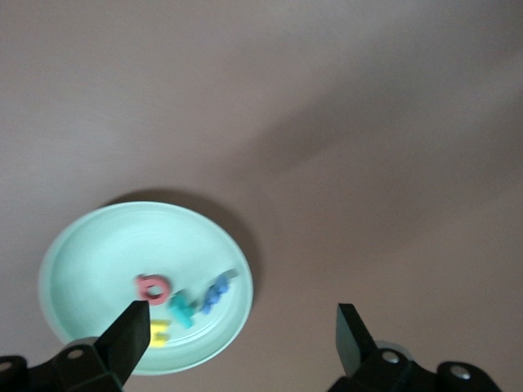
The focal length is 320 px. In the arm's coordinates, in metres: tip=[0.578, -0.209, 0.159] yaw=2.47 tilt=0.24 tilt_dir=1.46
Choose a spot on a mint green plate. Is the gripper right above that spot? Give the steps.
Mint green plate: at (98, 245)
Spot straight below the gripper: (232, 213)
Gap right in the picture ≈ -0.134 m
Gap up in the picture ≈ -0.024 m
Picture right, in the arm's axes = (cos(yaw), sin(yaw)) = (cos(2.47), sin(2.47)) = (-0.783, 0.622)
Picture up, in the arm's axes = (-sin(yaw), cos(yaw)) = (-0.622, -0.783)
Move = gap right * picture right + gap up * picture up = -0.134 * (-0.783, 0.622) + (-0.024) * (-0.622, -0.783) = (0.120, -0.065) m
Goal = tip + move = (0.578, -0.209) + (0.120, -0.065) = (0.698, -0.274) m
Length of the move = sqrt(0.120^2 + (-0.065)^2) = 0.136 m
Lined up (within 0.02 m)? 0.136 >= 0.02, so no
